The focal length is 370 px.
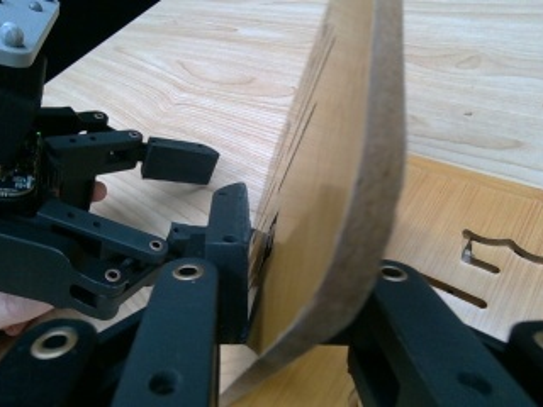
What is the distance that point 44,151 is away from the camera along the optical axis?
153 millimetres

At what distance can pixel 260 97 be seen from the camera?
0.264 metres

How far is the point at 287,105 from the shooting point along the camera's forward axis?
0.251 meters

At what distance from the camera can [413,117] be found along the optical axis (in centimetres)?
21.4

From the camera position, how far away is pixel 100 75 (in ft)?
1.191

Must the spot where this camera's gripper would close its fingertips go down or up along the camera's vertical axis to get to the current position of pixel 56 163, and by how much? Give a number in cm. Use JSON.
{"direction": "up", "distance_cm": 2.4}

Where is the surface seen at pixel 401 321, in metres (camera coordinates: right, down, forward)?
(0.021, 0.020, 0.063)

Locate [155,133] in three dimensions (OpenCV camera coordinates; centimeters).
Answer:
(-8.8, -5.3, 27.2)

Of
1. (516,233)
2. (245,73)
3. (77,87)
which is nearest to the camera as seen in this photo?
(516,233)

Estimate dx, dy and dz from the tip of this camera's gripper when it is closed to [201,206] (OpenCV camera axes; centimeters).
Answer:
(-4.0, -0.5, 9.8)

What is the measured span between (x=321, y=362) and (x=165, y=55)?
319 mm

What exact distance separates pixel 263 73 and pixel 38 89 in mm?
191

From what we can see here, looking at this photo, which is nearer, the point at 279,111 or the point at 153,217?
the point at 153,217

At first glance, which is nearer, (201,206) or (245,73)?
(201,206)

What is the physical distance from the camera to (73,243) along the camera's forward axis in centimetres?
12.2

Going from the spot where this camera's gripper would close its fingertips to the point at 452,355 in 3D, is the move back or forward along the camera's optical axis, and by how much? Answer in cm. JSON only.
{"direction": "back", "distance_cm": 5.6}

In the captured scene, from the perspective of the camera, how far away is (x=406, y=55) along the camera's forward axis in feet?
0.827

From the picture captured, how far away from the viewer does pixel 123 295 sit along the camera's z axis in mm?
129

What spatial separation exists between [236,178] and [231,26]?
0.674ft

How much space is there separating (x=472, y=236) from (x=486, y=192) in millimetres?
24

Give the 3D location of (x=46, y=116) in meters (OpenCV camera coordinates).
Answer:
(-0.106, -0.041, 0.164)

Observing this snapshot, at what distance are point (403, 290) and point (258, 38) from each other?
0.982 feet

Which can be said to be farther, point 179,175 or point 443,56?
point 443,56

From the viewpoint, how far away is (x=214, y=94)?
0.930 ft

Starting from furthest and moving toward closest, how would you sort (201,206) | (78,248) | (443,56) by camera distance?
(443,56), (201,206), (78,248)

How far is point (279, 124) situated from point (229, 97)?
0.189 feet

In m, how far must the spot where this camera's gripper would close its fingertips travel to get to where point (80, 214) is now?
0.072
